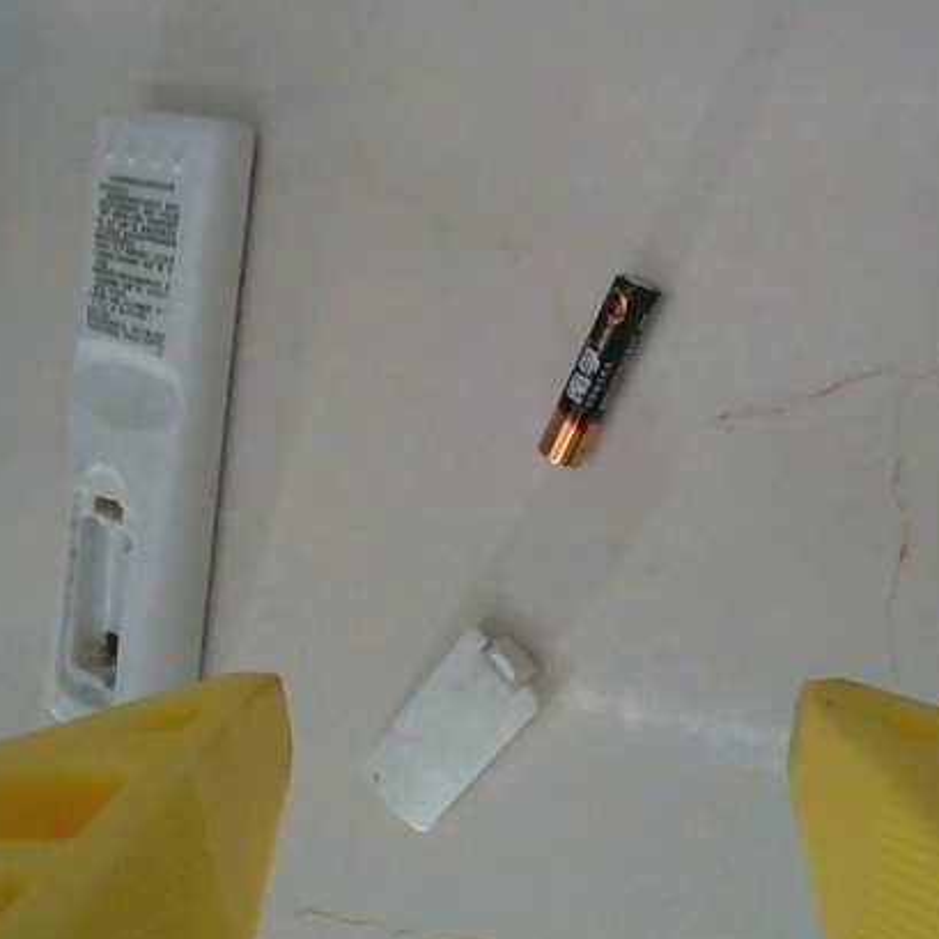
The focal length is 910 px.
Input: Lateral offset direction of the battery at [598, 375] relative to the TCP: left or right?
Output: right
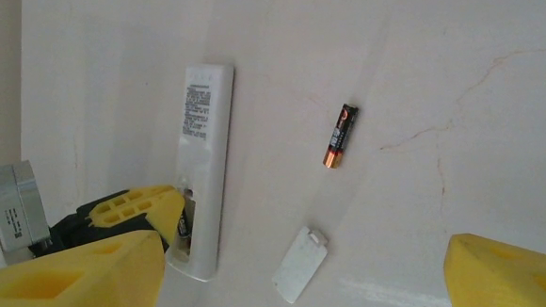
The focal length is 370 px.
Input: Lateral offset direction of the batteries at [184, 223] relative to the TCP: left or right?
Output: left
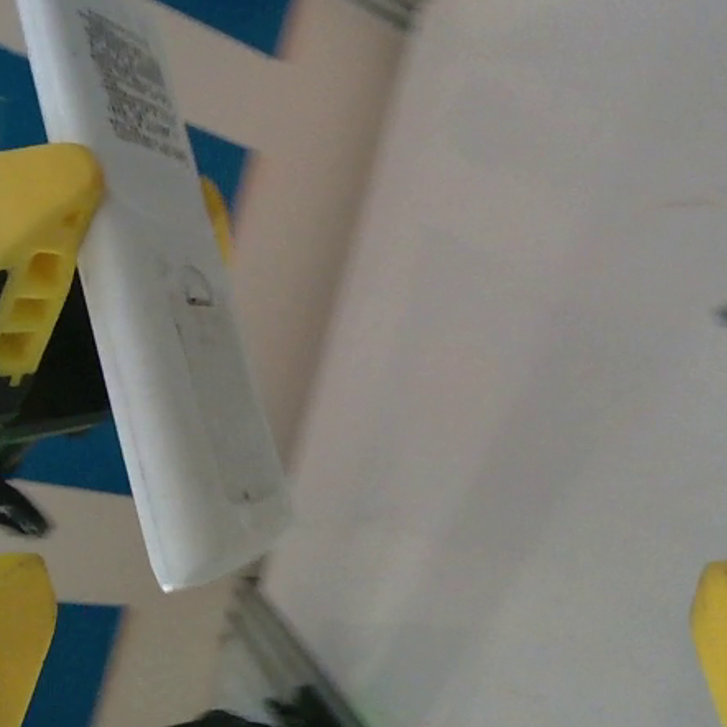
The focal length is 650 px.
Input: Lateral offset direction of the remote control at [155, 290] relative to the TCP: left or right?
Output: left
